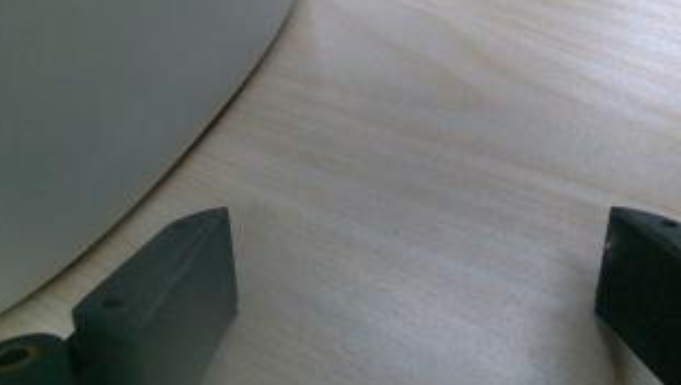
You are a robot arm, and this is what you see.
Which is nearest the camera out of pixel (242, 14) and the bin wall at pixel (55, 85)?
The bin wall at pixel (55, 85).
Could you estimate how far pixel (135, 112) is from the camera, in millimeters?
Depth: 110 millimeters.
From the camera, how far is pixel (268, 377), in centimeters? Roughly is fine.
The depth is 10 centimeters.
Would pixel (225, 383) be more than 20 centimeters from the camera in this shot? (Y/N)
N
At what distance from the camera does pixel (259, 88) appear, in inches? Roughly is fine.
The camera is 5 inches from pixel (259, 88).
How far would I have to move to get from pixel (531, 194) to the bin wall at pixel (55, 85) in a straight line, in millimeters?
Looks like 105 millimeters.
